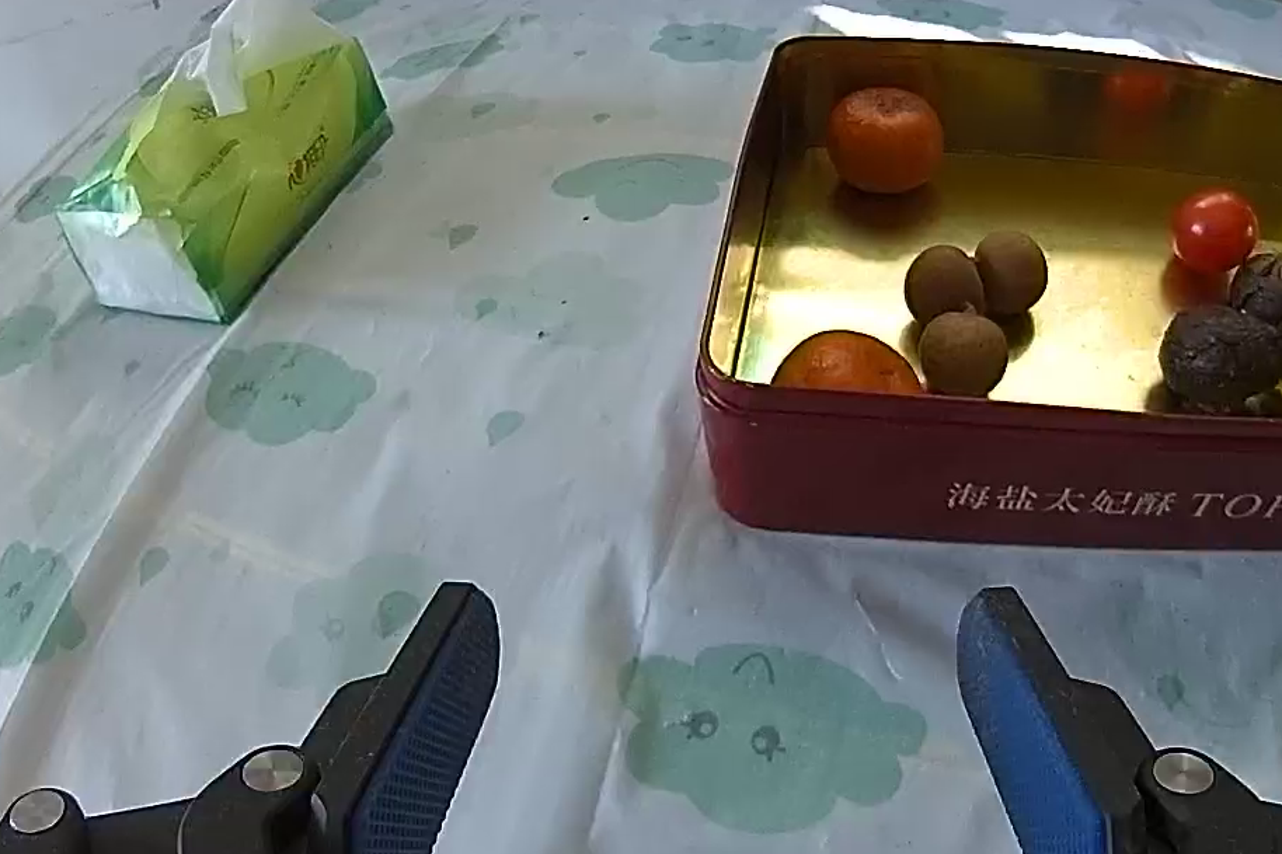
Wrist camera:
<question>To hold on to the orange fruit at 887,140 with a single half-width crop, which side should I cut away, left or right?</question>
<answer>left</answer>
<question>If the photo were mistakenly rotated 180 degrees and then flipped top-to-bottom, which side of centre would the red tomato at 1213,229 be on, left or right?</question>
<answer>left</answer>
<question>If the arm must grab whichever item is horizontally nearer the left edge of the image, which does it take, the green tissue pack at 264,121 or the red tomato at 1213,229?</question>
<answer>the green tissue pack</answer>
